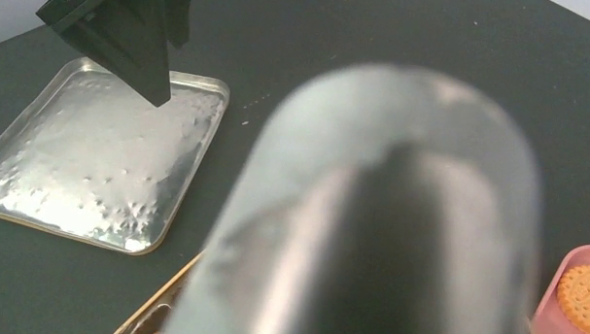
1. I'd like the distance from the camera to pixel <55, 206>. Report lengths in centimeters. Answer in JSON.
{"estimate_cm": 35}
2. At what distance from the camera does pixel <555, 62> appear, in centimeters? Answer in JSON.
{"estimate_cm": 44}
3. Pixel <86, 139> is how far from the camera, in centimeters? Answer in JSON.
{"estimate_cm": 38}
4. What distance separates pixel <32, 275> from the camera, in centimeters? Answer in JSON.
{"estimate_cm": 32}
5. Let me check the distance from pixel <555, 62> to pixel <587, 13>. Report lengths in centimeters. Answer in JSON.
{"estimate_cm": 13}
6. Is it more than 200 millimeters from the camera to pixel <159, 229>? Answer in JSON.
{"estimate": true}
